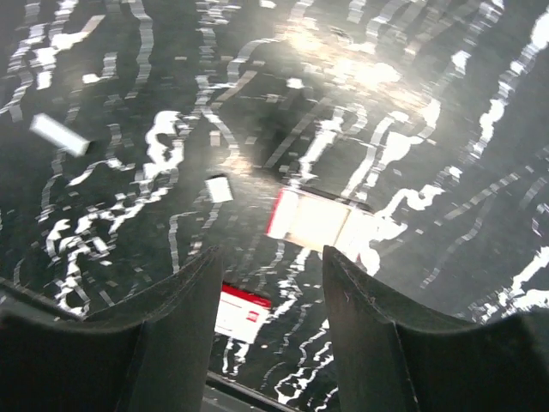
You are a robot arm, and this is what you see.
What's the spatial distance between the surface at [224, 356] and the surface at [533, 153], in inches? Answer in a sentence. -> Measured point to point, the surface at [224, 356] and the surface at [533, 153] are 11.4 inches apart.
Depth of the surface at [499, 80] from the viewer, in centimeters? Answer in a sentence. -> Along the camera's viewing axis, the surface at [499, 80] is 20.9 centimeters out.
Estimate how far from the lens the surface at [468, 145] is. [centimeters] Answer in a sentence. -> The depth of the surface at [468, 145] is 22.4 centimeters.
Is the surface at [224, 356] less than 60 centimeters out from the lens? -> Yep.
